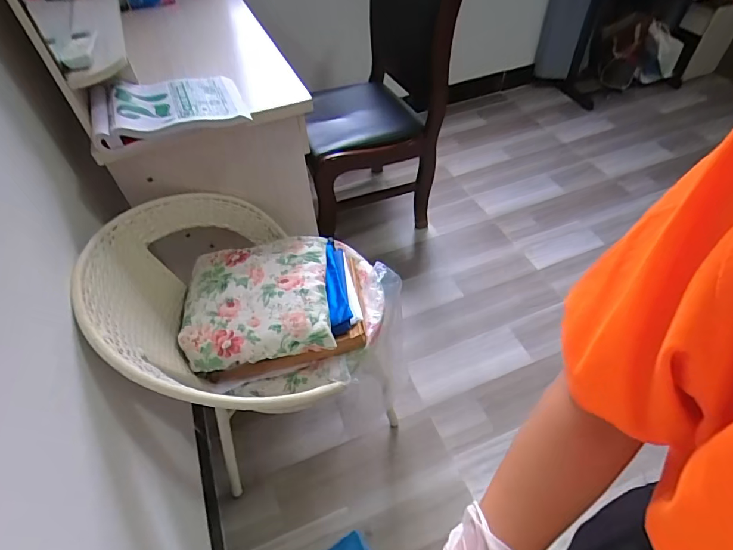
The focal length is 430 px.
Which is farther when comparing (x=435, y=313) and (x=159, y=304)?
(x=435, y=313)

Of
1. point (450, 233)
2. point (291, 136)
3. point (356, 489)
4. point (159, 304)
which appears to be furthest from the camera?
point (450, 233)

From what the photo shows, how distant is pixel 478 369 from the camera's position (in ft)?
4.156

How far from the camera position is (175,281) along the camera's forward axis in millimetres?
907

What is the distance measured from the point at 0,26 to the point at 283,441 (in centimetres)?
99.9

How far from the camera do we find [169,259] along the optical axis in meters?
1.118

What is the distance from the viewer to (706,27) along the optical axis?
1.861 m

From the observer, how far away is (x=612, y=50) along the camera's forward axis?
201.7 centimetres

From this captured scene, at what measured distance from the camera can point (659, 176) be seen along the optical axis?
5.511ft

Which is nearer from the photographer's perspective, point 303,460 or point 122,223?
point 122,223

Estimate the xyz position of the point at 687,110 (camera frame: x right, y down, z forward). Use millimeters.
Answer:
(1390, -711, 1854)

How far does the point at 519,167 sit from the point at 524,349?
2.821 feet

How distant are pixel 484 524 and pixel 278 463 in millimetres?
898

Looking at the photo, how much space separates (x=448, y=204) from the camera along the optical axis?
1695 mm

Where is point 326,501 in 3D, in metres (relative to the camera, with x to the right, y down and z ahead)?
(-0.099, 0.558, 1.053)

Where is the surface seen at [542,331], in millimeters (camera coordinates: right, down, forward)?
(543, 174, 1321)

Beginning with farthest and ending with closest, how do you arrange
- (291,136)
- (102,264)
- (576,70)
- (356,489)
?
1. (576,70)
2. (356,489)
3. (291,136)
4. (102,264)

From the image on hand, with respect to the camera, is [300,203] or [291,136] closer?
[291,136]

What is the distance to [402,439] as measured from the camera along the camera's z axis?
114.1 centimetres

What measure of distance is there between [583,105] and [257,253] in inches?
71.63

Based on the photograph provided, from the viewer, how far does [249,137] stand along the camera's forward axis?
0.854m

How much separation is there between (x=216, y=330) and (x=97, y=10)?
766 mm

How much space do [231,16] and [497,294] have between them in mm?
1227
